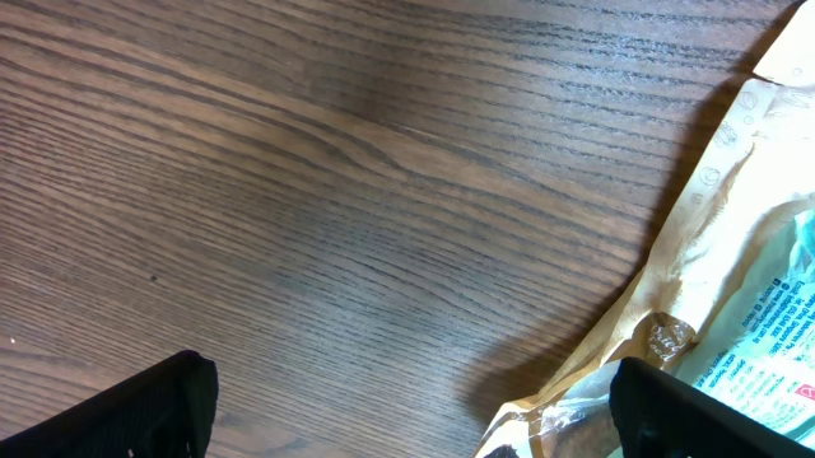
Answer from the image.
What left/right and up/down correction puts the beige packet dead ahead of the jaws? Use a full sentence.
Centering the claw on the beige packet means moving it 10.7 cm to the right and 2.9 cm up.

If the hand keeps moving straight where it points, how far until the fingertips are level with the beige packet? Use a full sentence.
Moving straight along its axis, the tool tip reaches the level of the beige packet after 5.0 cm.

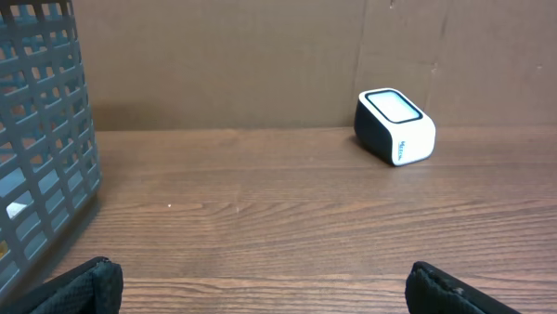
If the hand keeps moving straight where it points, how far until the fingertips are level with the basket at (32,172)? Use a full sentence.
Moving straight along its axis, the tool tip reaches the level of the basket after 15.5 cm.

